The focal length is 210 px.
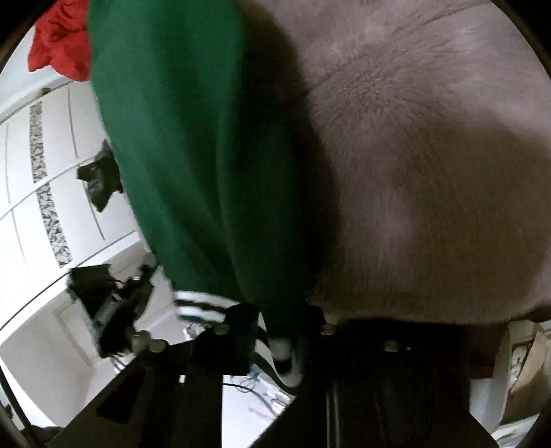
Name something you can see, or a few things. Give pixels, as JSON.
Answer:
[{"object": "white-and-dark striped cuff", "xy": [288, 358]}, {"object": "red cloth", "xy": [60, 38]}]

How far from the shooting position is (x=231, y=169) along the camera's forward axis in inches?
4.38

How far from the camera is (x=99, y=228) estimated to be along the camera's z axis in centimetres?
109.4
